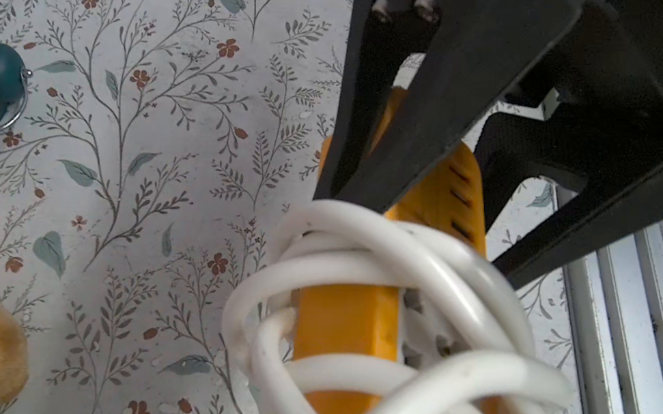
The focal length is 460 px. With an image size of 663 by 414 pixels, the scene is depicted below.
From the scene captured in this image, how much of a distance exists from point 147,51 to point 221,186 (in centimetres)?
13.2

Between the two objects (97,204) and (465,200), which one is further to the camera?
(97,204)

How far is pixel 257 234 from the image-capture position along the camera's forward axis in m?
0.315

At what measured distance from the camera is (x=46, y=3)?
0.382 m

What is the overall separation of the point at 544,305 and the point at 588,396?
2.30 inches

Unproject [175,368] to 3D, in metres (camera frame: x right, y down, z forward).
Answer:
(-0.098, 0.094, 0.263)

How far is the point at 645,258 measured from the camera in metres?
0.362

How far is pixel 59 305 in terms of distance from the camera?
0.269m

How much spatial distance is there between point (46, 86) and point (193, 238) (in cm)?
16.9

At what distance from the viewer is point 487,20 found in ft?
0.331

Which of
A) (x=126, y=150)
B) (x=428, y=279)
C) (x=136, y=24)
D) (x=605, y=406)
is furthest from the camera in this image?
(x=136, y=24)

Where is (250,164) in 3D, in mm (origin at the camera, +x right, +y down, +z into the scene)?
(-62, -28, 341)

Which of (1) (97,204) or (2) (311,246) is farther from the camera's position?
(1) (97,204)

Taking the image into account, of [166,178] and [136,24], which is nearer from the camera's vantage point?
[166,178]

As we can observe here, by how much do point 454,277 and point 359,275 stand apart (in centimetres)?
1.9

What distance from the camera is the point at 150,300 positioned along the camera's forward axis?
28.1 cm

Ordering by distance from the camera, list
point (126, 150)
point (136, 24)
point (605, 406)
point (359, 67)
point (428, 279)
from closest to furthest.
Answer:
point (428, 279) → point (359, 67) → point (605, 406) → point (126, 150) → point (136, 24)

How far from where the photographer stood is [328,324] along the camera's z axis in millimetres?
101

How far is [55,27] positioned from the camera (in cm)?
37.2

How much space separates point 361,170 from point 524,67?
0.038m

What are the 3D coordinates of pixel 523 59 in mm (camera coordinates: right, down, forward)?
(37, -26, 104)

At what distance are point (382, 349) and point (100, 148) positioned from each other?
11.96 inches

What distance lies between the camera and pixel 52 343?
25.7 centimetres
